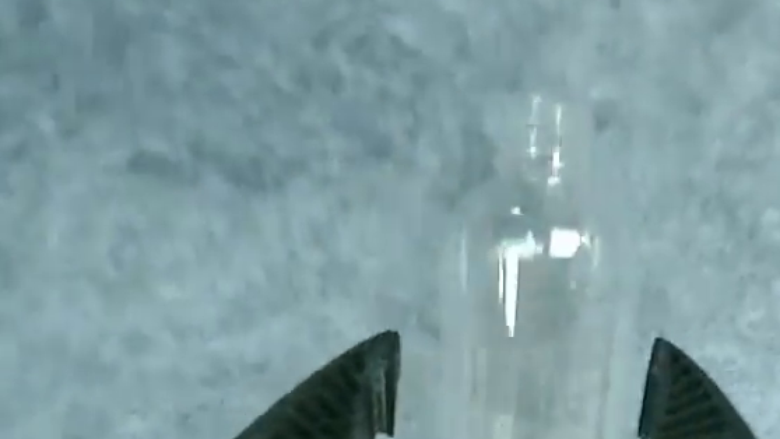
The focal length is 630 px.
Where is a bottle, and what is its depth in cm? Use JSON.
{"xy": [536, 285], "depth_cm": 15.0}
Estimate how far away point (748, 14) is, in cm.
13.5
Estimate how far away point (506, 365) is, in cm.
15.8
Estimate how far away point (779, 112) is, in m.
0.142
